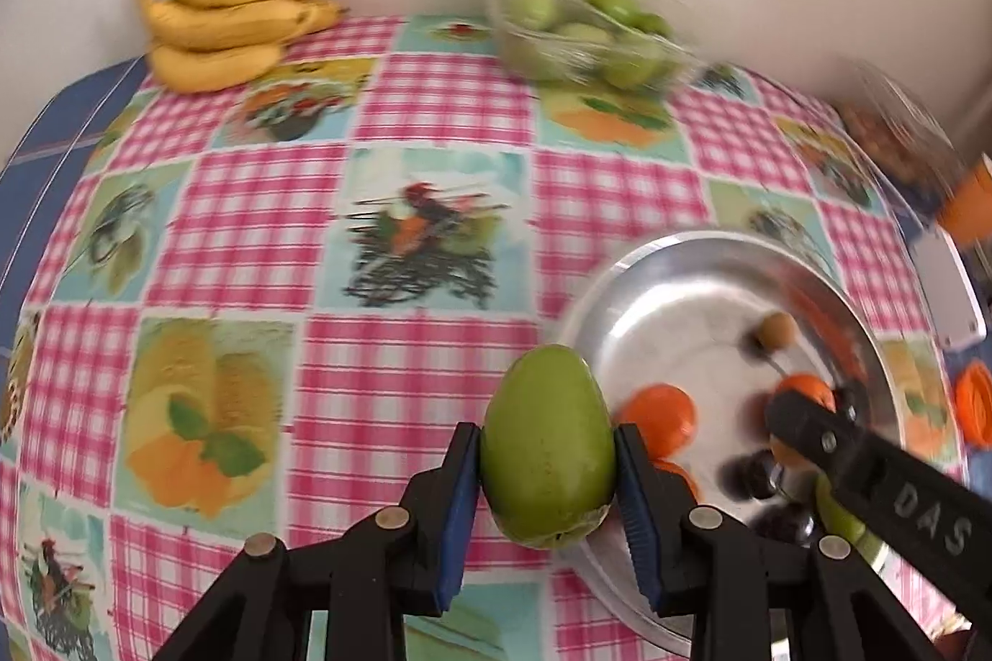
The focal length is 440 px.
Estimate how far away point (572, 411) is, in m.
0.112
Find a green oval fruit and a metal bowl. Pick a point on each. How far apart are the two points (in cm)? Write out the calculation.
Green oval fruit: at (549, 448), depth ≈ 10.5 cm
Metal bowl: at (661, 275), depth ≈ 24.0 cm
Difference across the image ≈ 8.6 cm
Depth difference = 24.0 − 10.5 = 13.5 cm
Total distance = √(difference across the image² + depth difference²) = √(8.6² + 13.5²) = 16.0 cm
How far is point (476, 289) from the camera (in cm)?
23.4
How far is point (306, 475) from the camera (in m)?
0.178
